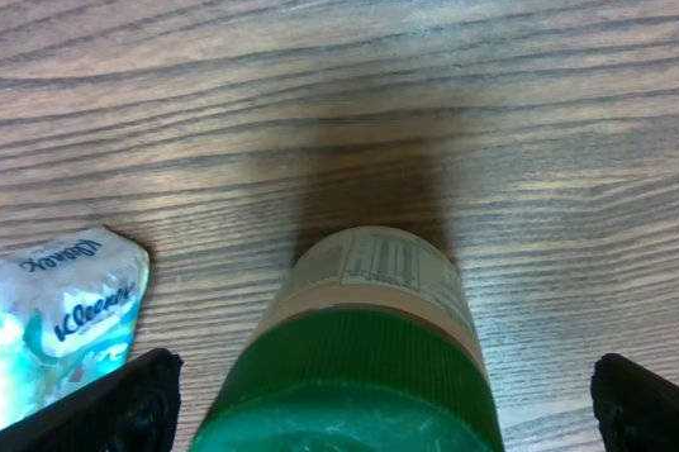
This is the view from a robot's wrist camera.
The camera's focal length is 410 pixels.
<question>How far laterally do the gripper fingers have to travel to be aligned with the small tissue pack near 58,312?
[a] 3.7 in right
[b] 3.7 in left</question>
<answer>b</answer>
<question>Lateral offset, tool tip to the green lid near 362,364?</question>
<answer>0.2 in left</answer>
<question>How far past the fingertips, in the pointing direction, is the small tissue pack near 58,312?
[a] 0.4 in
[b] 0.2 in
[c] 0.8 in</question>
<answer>c</answer>
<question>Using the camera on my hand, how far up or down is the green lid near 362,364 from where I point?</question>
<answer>0.6 in up</answer>
